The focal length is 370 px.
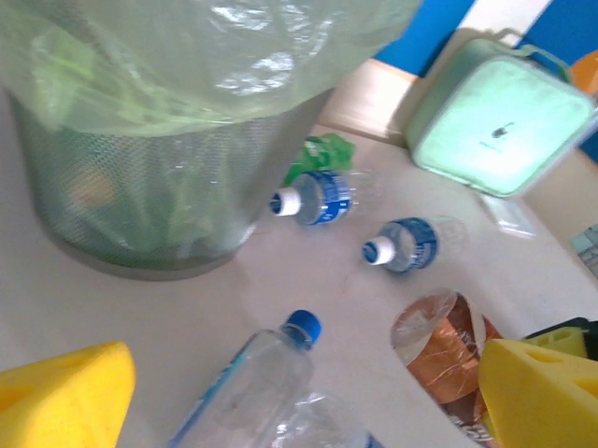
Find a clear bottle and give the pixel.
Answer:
(252, 373)

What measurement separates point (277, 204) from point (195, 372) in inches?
7.63

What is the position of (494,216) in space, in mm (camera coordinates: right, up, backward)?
(362, 14, -677)

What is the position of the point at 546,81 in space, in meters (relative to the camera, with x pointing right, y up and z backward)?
(0.392, 0.226, -0.577)

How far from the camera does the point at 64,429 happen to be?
69 millimetres

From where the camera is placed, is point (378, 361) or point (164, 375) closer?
point (164, 375)

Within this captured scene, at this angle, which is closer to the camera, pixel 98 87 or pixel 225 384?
pixel 98 87

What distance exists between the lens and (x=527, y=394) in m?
0.075

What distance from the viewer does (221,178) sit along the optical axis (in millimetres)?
259

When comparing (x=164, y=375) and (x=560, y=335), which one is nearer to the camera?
(x=560, y=335)

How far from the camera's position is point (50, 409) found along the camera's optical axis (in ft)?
0.215

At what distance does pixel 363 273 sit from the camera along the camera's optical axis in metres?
0.436

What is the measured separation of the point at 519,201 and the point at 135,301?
0.788 metres

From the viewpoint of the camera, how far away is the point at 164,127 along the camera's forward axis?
0.199 m

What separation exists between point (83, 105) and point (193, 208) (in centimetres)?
10.5

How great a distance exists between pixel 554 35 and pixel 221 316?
739mm

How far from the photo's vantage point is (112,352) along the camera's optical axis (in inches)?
3.37

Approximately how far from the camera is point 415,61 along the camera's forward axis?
0.634 metres
